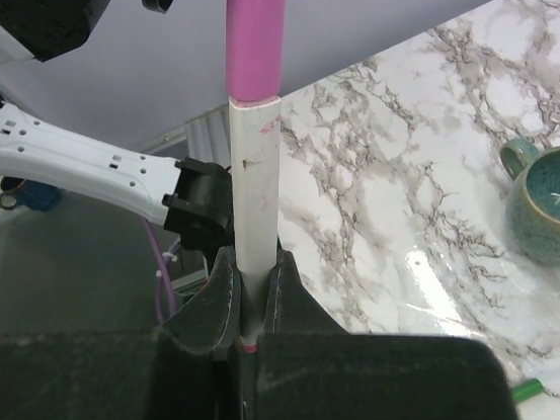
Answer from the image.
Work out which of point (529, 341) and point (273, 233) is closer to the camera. Point (273, 233)
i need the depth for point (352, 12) 627 mm
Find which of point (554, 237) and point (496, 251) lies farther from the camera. Point (496, 251)
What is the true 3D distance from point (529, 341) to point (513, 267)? 75 mm
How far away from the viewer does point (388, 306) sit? 435 mm
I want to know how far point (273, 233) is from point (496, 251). 393 mm
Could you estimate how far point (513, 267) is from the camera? 411 mm
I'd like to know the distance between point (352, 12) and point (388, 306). 461 mm
